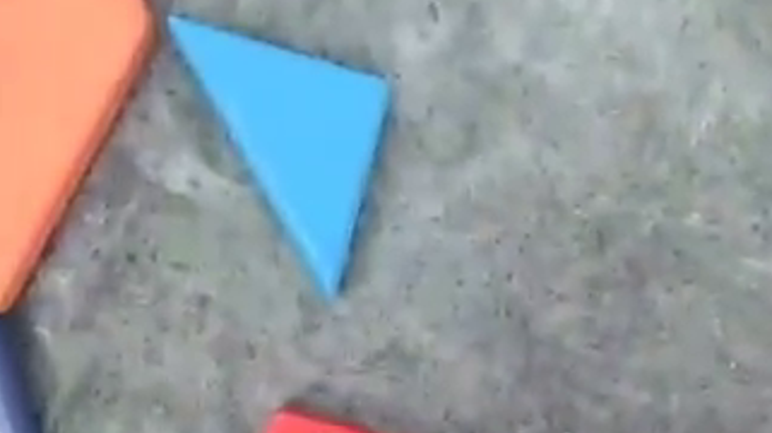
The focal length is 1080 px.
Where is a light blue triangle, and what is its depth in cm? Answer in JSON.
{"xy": [301, 116], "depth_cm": 16.3}
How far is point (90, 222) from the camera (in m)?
0.17
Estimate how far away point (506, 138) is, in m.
0.17
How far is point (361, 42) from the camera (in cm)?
17.1
